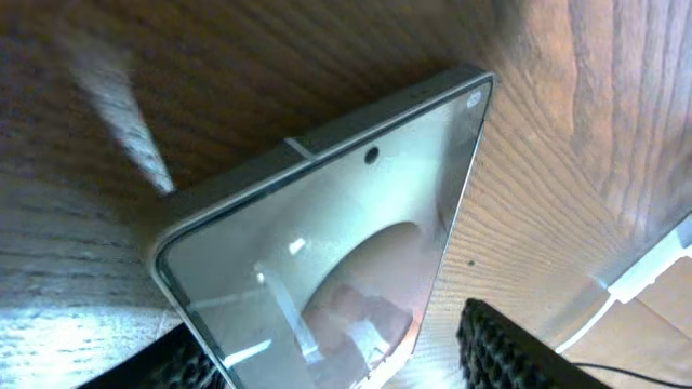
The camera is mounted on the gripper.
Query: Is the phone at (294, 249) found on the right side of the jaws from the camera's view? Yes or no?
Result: no
